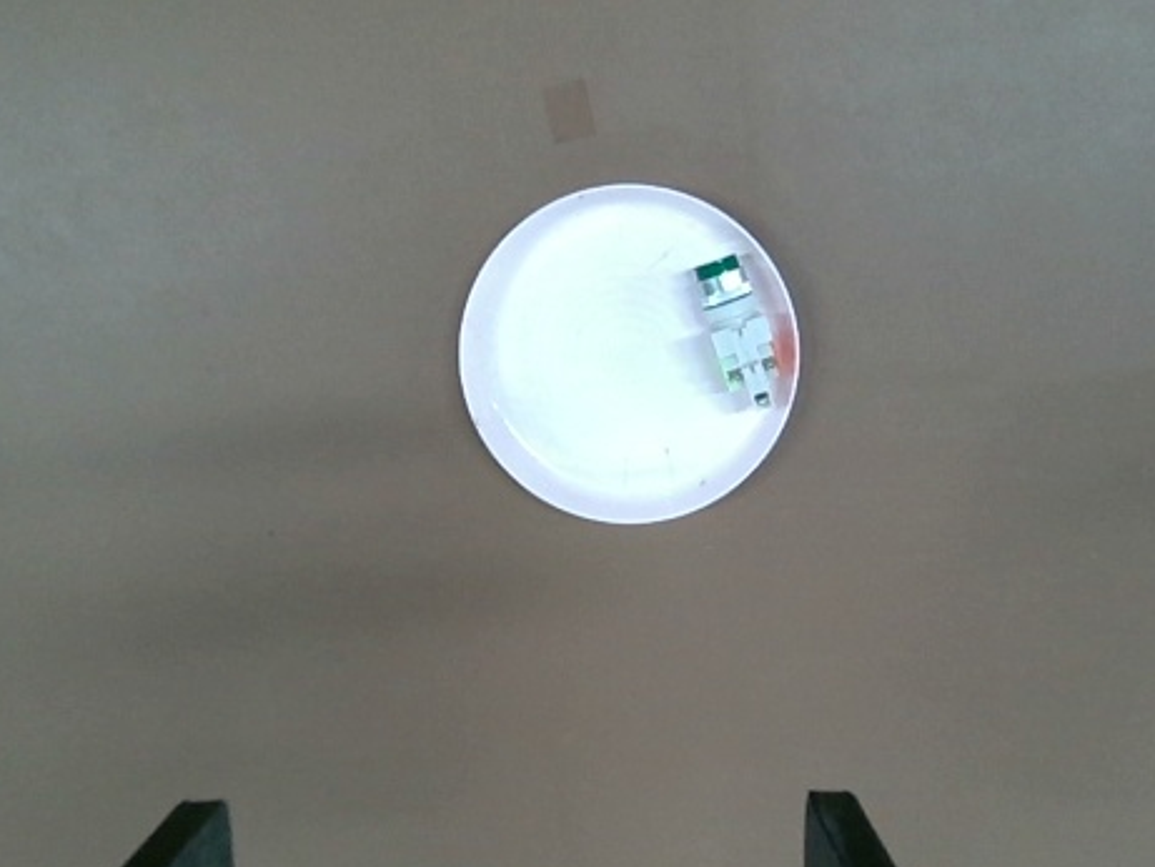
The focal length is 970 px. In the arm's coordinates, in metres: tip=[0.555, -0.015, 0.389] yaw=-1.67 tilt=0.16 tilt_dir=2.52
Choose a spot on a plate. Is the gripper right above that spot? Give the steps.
Plate: pixel (592, 382)
Where the gripper would land: (624, 402)
Gap right in the picture ≈ -0.017 m
Gap up in the picture ≈ 0.012 m
Picture right, in the arm's axes = (cos(yaw), sin(yaw)) = (cos(-1.67), sin(-1.67)) = (-0.099, -0.995)
Picture up, in the arm's axes = (-sin(yaw), cos(yaw)) = (0.995, -0.099)
Move = gap right × picture right + gap up × picture up = -0.017 × (-0.099, -0.995) + 0.012 × (0.995, -0.099) = (0.014, 0.016) m
Goal = tip + move = (0.555, -0.015) + (0.014, 0.016) = (0.569, 0.001) m
Length of the move = √(0.014² + 0.016²) = 0.021 m
Lined up (within 0.02 m)? 0.021 ≥ 0.02, so no
